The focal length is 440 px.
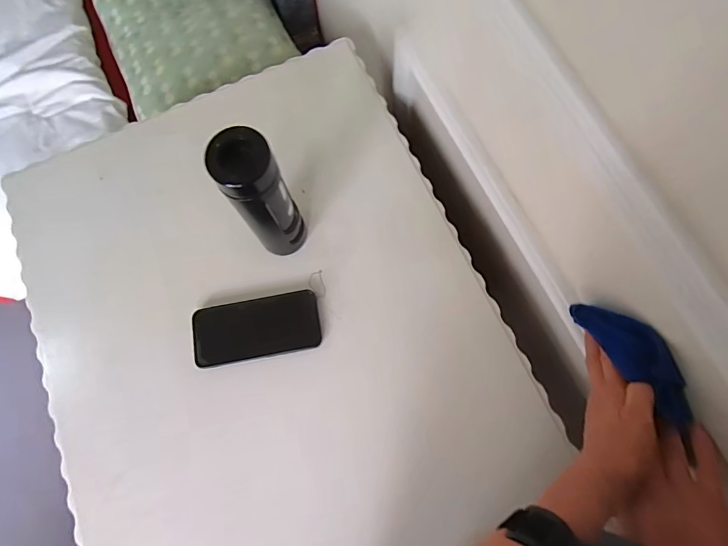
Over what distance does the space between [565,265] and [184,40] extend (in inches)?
35.07

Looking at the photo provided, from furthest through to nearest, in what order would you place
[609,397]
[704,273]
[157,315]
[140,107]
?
[140,107]
[157,315]
[609,397]
[704,273]

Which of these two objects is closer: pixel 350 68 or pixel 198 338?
pixel 198 338

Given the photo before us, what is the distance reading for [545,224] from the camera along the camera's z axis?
51.9 cm

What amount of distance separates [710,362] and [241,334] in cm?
49.1

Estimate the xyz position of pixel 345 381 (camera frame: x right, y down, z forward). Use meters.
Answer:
(-0.024, 0.145, 0.596)

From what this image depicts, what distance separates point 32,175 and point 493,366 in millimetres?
736

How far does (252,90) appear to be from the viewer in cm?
68.8

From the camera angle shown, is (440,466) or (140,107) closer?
(440,466)

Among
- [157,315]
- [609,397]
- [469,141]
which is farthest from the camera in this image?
[157,315]

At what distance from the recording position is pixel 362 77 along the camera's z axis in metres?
0.69

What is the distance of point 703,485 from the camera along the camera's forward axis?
0.37 m

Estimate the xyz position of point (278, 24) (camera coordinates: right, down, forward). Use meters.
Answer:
(-0.193, -0.560, 1.002)

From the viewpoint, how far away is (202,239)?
68.2 cm

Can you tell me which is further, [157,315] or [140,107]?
[140,107]

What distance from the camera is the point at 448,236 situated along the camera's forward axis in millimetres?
621

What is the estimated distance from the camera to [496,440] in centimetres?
57.0

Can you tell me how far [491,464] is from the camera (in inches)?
22.25

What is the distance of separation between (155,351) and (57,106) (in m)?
0.75

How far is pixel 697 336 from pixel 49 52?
1325 mm

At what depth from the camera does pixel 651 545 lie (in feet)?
1.18

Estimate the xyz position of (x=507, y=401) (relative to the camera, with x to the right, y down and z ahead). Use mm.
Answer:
(185, 166, 573)

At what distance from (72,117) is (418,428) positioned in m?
0.98
